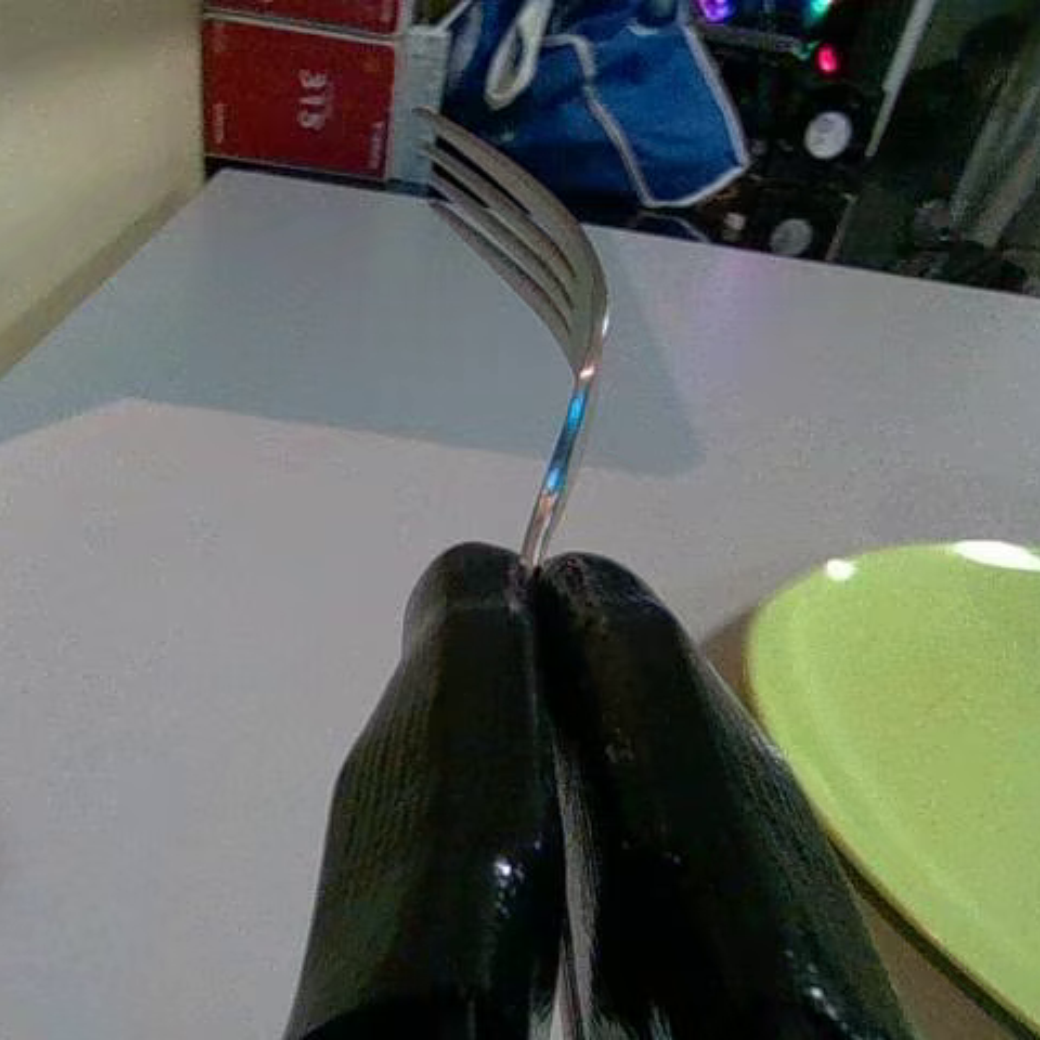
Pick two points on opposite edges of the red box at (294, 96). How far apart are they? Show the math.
Real span ≈ 14.4 cm
Opposite edges: (204, 84), (391, 110)
Span in pixels = √((391 - 204)² + (110 - 84)²) = 189 px
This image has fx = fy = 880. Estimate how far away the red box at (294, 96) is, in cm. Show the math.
Depth = focal length × real span / span in pixels = 880 × 14.4 / 189 = 67.0 cm
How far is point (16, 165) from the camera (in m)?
0.419
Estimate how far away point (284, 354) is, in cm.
40.1
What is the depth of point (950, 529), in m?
0.346
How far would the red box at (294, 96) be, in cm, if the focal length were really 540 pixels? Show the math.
Depth = focal length × real span / span in pixels = 540 × 14.4 / 189 = 41.1 cm
